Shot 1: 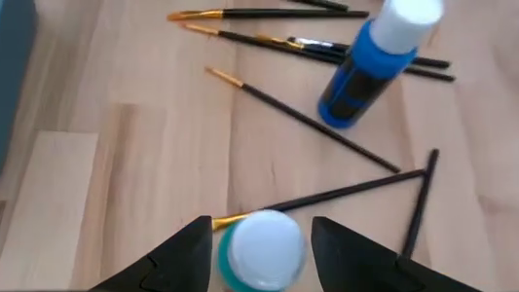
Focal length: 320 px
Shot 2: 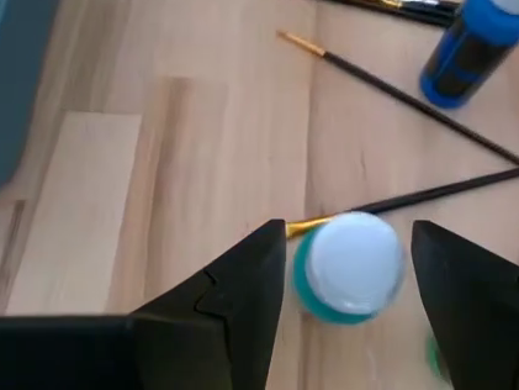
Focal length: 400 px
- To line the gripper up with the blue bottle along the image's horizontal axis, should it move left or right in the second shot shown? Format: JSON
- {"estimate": "right"}
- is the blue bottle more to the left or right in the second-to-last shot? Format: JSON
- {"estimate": "right"}
